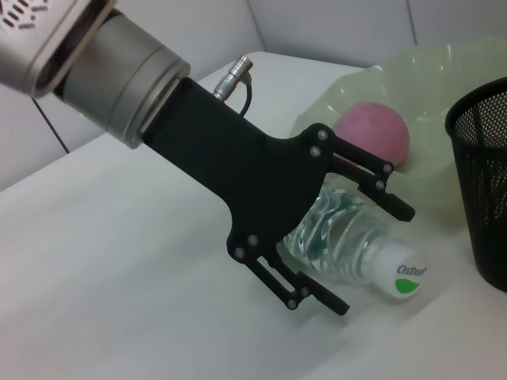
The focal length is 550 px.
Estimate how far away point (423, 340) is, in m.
0.320
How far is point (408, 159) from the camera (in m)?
0.477
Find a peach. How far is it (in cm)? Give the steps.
Location: (372, 137)
Endpoints: (345, 112), (408, 145)
Size in the image = sqrt((408 - 345)^2 + (145 - 112)^2) = 71 px
Physical size: about 5.6 cm
Depth = focal length * physical size / size in the image = 550 * 5.6 / 71 = 43.4 cm
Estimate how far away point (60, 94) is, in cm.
26.8
